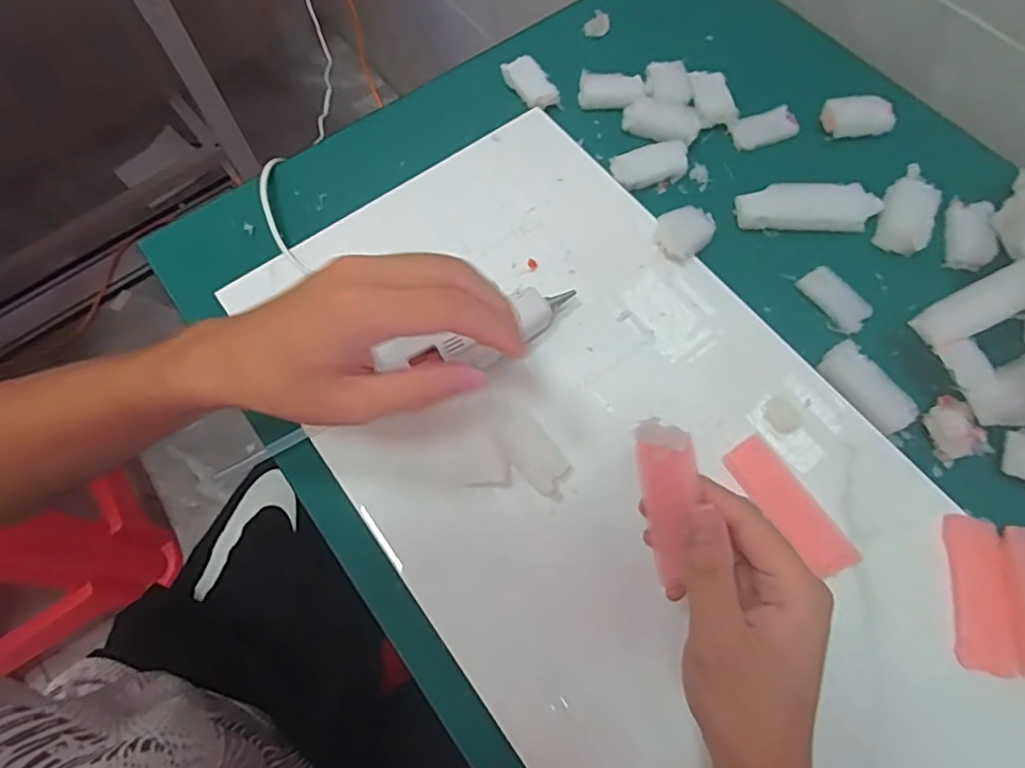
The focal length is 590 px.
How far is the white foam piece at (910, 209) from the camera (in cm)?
44.8
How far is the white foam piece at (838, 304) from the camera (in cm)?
42.9
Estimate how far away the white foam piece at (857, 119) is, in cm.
49.3
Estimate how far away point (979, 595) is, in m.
0.339
